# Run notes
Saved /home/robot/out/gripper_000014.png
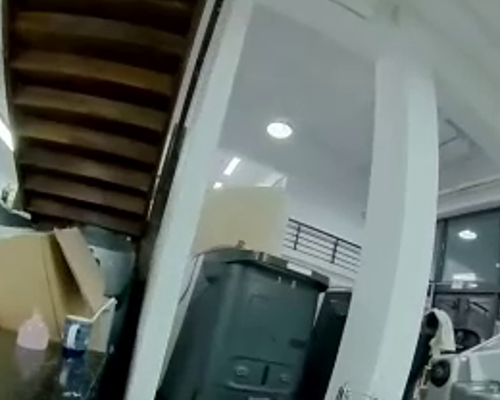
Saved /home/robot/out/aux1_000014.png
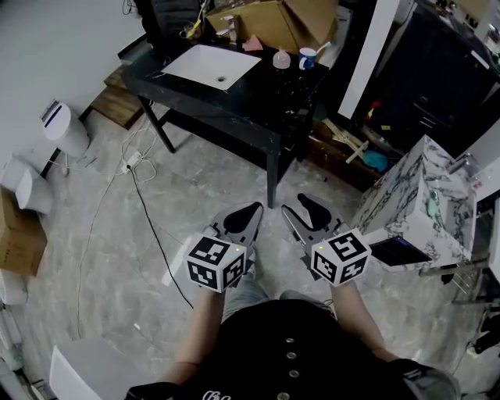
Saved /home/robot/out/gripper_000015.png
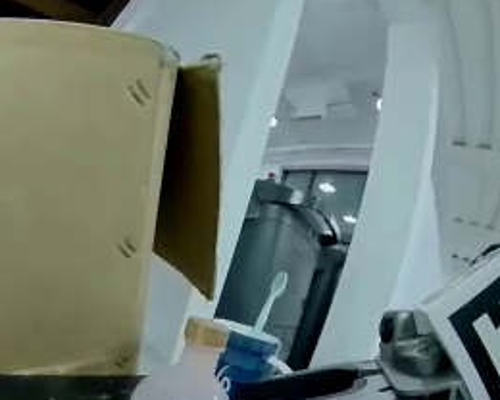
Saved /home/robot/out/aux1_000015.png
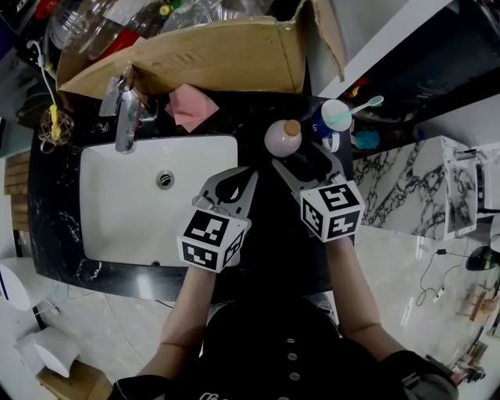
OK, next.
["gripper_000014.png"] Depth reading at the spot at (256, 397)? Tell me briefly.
The spot at (256, 397) sits about 1013 millimetres away.
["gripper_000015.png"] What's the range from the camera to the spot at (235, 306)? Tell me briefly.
Around 847 millimetres.
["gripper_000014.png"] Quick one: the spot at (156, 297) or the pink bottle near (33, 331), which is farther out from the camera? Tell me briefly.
The spot at (156, 297) is the more distant one.
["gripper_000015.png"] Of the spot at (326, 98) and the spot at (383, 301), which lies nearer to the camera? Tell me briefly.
The spot at (383, 301) is nearer.
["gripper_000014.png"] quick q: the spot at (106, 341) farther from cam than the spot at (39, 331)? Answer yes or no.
yes
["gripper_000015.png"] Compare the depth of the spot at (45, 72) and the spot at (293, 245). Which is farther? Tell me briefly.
It would be the spot at (293, 245).
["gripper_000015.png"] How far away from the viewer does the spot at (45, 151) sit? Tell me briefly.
Somewhere near 177 millimetres.
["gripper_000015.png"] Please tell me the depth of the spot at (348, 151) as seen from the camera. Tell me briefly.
It's about 5238 millimetres away.
